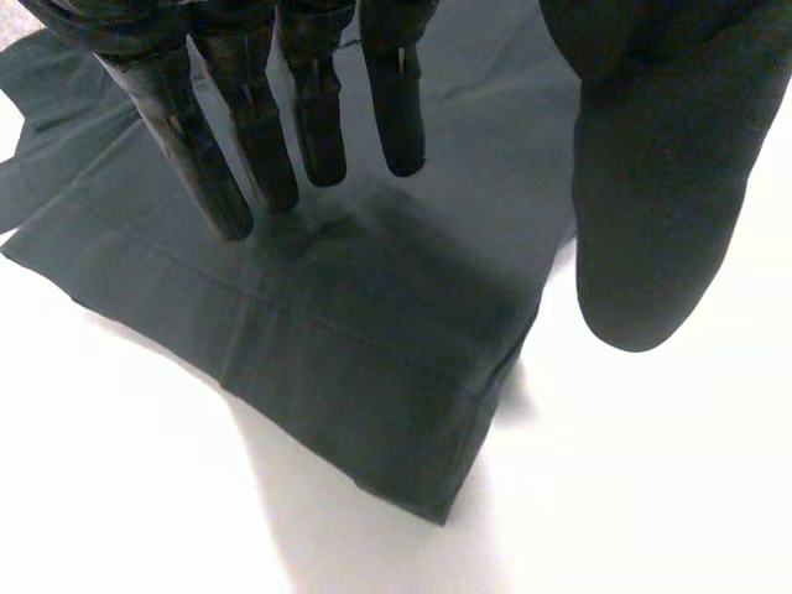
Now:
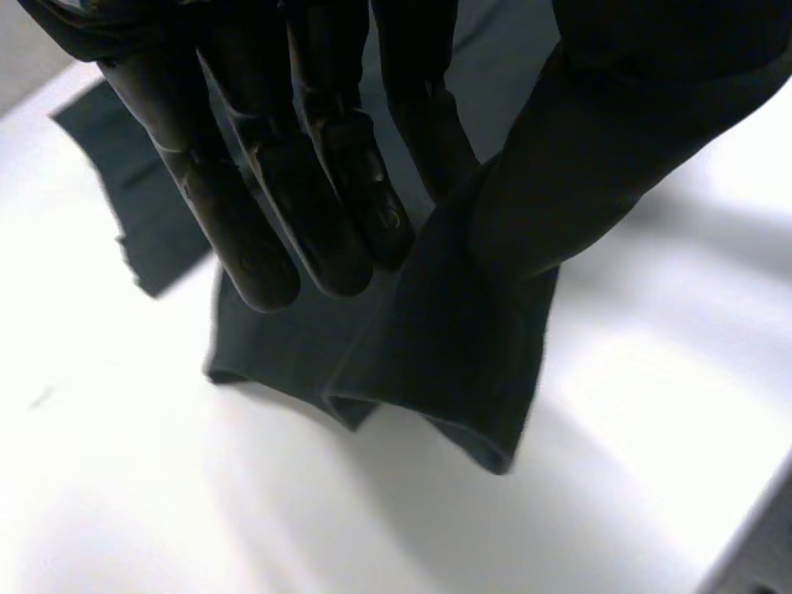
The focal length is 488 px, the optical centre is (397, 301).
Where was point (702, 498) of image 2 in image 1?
out of view
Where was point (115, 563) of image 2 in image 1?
out of view
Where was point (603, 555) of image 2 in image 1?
out of view
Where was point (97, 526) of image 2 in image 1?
out of view
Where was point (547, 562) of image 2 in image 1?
out of view
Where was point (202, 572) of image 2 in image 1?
out of view
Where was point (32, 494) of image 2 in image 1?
out of view
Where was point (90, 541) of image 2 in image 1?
out of view
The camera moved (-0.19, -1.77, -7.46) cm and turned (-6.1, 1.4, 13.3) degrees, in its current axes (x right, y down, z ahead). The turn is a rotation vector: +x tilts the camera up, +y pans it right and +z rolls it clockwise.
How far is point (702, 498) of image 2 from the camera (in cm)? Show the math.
Match in image 1: out of view, so can't triangulate
Depth by eye ≈ 23.2 cm
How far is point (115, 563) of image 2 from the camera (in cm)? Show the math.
Match in image 1: out of view, so can't triangulate
Depth by eye ≈ 30.8 cm
